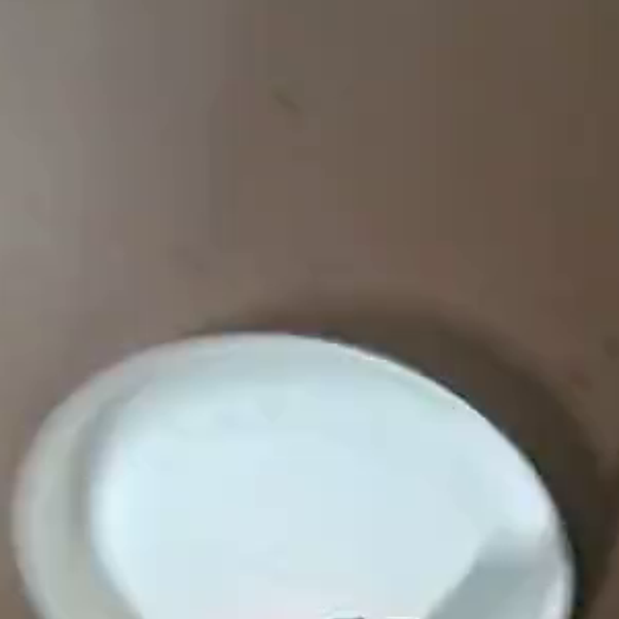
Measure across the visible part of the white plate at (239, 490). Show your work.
True size ≈ 18.0 cm
Edge pixels: (15, 521), (562, 527)
Apparent size = sqrt((562 - 15)^2 + (527 - 521)^2) = 547 px
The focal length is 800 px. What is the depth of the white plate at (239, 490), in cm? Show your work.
Distance from the camera = focal length * true size / apparent size = 800 * 18.0 / 547 = 26.3 cm
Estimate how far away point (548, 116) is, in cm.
21.4
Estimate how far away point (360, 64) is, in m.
0.21
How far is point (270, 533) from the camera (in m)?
0.28
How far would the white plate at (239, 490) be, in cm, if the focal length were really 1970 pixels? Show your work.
Distance from the camera = focal length * true size / apparent size = 1970 * 18.0 / 547 = 64.8 cm
